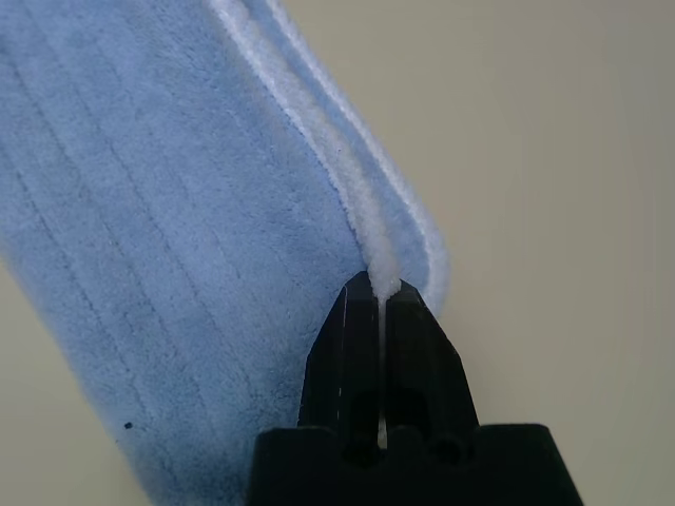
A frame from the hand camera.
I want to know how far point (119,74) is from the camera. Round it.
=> Approx. 0.12 m
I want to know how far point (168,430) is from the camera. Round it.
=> Approx. 0.10 m
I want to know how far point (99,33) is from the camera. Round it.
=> Approx. 0.12 m
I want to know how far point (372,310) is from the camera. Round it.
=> Approx. 0.10 m
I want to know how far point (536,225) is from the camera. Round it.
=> Approx. 0.18 m
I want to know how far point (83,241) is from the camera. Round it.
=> Approx. 0.11 m
